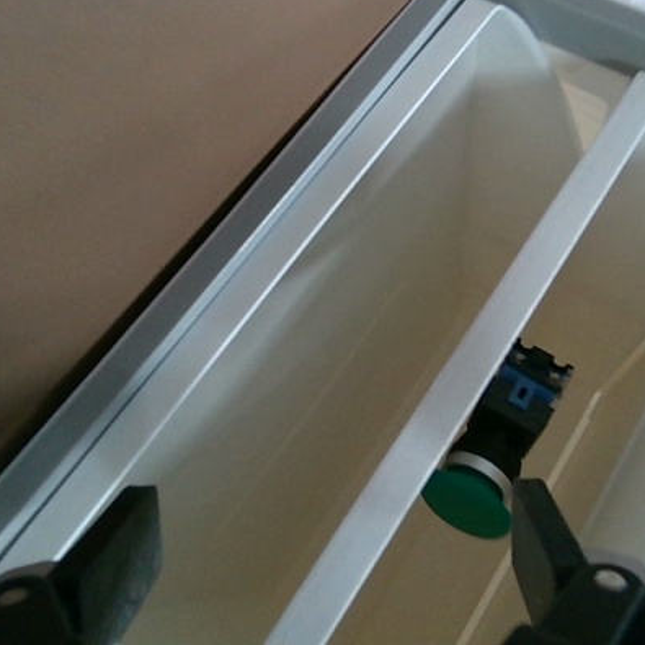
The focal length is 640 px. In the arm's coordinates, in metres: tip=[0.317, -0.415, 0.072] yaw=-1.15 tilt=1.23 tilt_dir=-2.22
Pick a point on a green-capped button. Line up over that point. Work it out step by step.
Green-capped button: at (474, 493)
Going straight down, the gripper lands at: (195, 388)
Gap right in the picture ≈ 0.034 m
Gap up in the picture ≈ -0.061 m
Picture right, in the arm's axes = (cos(yaw), sin(yaw)) = (cos(-1.15), sin(-1.15)) = (0.408, -0.913)
Picture up, in the arm's axes = (-sin(yaw), cos(yaw)) = (0.913, 0.408)
Move = gap right · picture right + gap up · picture up = 0.034 · (0.408, -0.913) + (-0.061) · (0.913, 0.408) = (-0.042, -0.056) m
New position = tip + move = (0.317, -0.415) + (-0.042, -0.056) = (0.275, -0.471) m
Distance to move = √((-0.042)² + (-0.056)²) = 0.070 m
Already lined up (within 0.02 m)? 0.070 ≥ 0.02, so no
